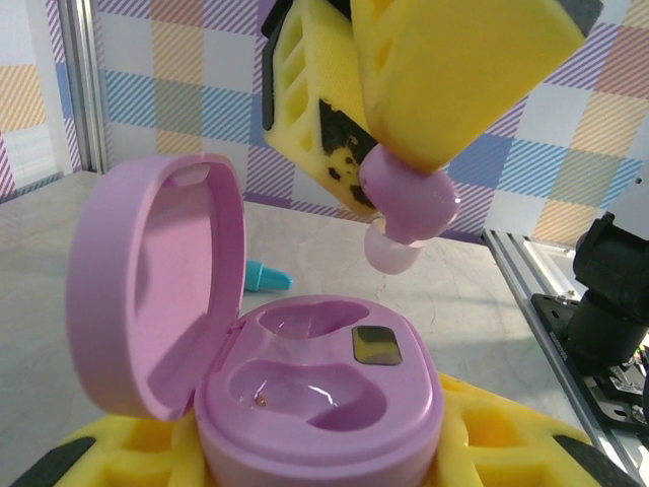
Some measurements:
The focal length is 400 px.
Prompt: Can you measure the open pink charging case @ (x=319, y=391) to the spot at pixel (x=338, y=409)?
Response: 0.005m

Prompt: Which is further into the scene, the spot at pixel (x=191, y=54) or the spot at pixel (x=205, y=226)?
Response: the spot at pixel (x=191, y=54)

Prompt: How far off is the glossy pinkish earbud @ (x=408, y=204) from the spot at pixel (x=191, y=54)?
Response: 0.700m

Prompt: The spot at pixel (x=59, y=47) and the spot at pixel (x=56, y=315): distance?
Response: 0.501m

Prompt: For my depth test, please say which of the spot at pixel (x=144, y=83) and the open pink charging case @ (x=319, y=391) is the farther object.
Response: the spot at pixel (x=144, y=83)

Prompt: Can you tell how far the glossy pinkish earbud @ (x=408, y=204) is from the camera?
Response: 0.072m

Prompt: Which is closer to the camera if you compare the spot at pixel (x=56, y=315) and the spot at pixel (x=59, y=47)?
Response: the spot at pixel (x=56, y=315)

Prompt: When you look at this photo, can you tell me which of the two, the spot at pixel (x=56, y=327) or the spot at pixel (x=338, y=409), is positioned farther away from the camera that took it?
Response: the spot at pixel (x=56, y=327)

